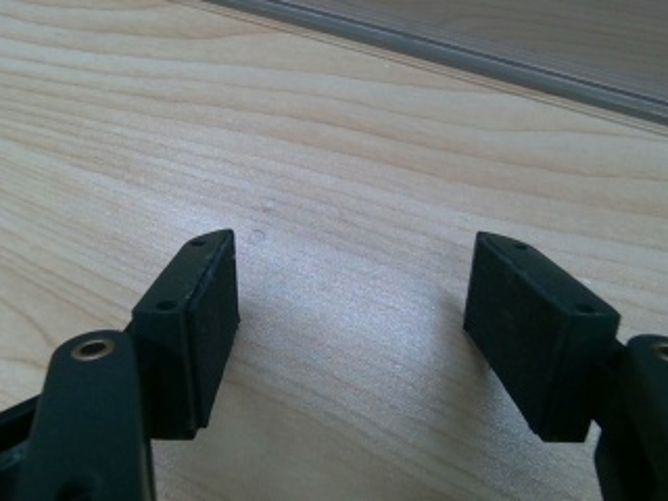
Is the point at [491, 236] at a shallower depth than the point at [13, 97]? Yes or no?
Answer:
Yes
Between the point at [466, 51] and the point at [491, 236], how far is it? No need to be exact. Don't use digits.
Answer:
Ten centimetres
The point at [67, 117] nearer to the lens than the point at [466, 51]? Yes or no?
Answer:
Yes
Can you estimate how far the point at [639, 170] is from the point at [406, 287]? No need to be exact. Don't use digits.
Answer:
Eight centimetres
